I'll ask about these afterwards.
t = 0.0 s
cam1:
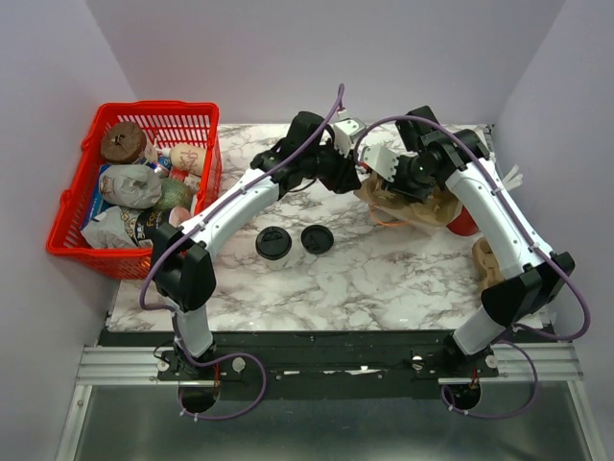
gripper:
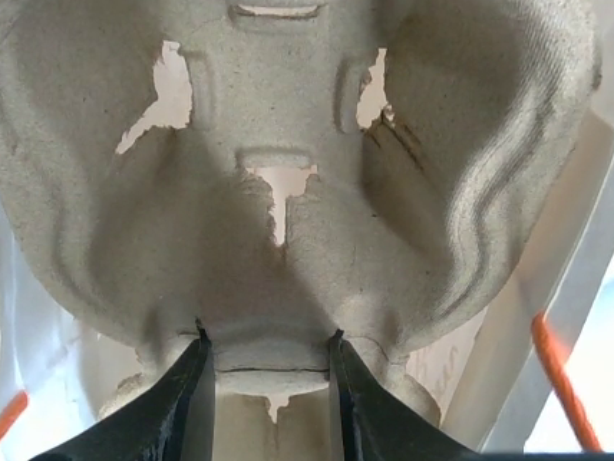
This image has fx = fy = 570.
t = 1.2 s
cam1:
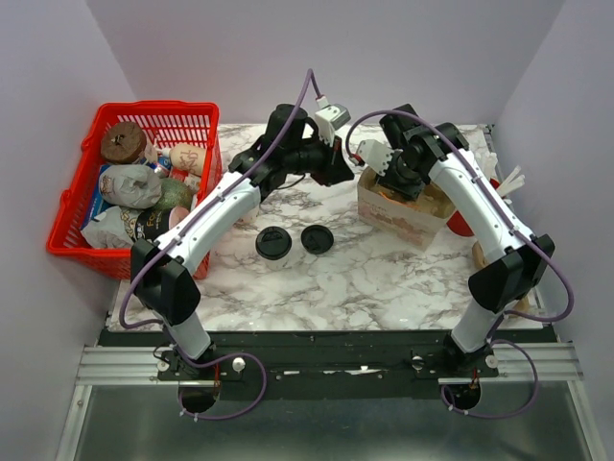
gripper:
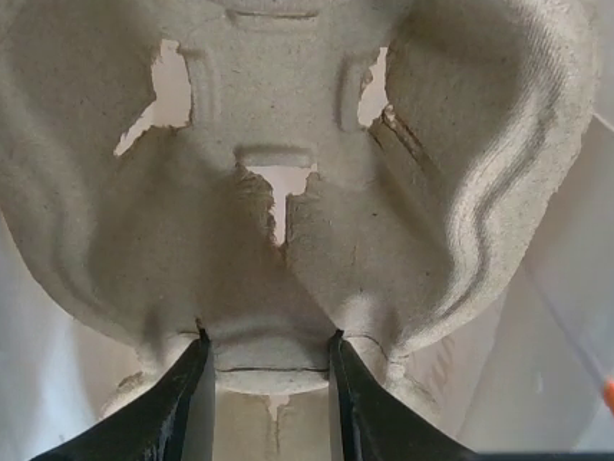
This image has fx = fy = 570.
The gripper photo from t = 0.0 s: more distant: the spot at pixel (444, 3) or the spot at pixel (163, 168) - The spot at pixel (163, 168).
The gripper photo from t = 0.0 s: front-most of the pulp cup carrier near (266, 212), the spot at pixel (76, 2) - The spot at pixel (76, 2).
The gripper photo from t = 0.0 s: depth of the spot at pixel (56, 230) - 4.2 in.
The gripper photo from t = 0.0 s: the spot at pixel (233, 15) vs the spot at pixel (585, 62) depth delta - 1.7 in.
